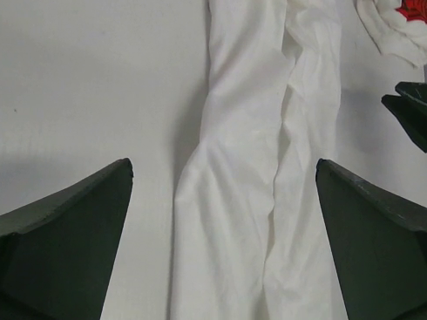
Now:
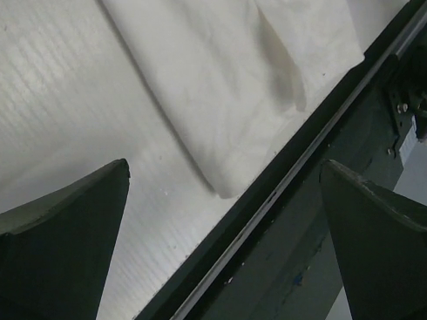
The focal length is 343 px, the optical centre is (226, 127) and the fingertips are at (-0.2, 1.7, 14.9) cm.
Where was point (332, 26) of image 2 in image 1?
out of view
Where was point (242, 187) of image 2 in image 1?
out of view
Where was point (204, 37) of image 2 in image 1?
[219, 291]
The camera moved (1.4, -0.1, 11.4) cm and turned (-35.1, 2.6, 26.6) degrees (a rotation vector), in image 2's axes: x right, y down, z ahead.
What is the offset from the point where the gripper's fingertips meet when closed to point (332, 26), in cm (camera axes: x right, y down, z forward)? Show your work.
Same point in image 1: out of view, so can't triangulate
Estimated depth ≈ 30.1 cm
Right of the camera = (x - centre x) * depth / focal length = (332 - 226) * 30.1 / 343 = 9.3 cm
Down from the camera = (y - centre y) * depth / focal length = (26 - 127) * 30.1 / 343 = -8.9 cm
Offset = (right, down, depth) - fingertips = (9.3, -8.9, 30.1) - (-0.2, 1.7, 14.9) = (9.5, -10.6, 15.2) cm
Would closing now pinch that exact spot? no
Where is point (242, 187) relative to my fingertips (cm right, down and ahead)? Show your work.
Same point in image 1: out of view, so can't triangulate
Estimated depth ≈ 21.4 cm
Right of the camera = (x - centre x) * depth / focal length = (242 - 226) * 21.4 / 343 = 1.0 cm
Down from the camera = (y - centre y) * depth / focal length = (187 - 127) * 21.4 / 343 = 3.7 cm
Offset = (right, down, depth) - fingertips = (1.0, 3.7, 21.4) - (-0.2, 1.7, 14.9) = (1.2, 2.0, 6.5) cm
Would closing now pinch that exact spot? no
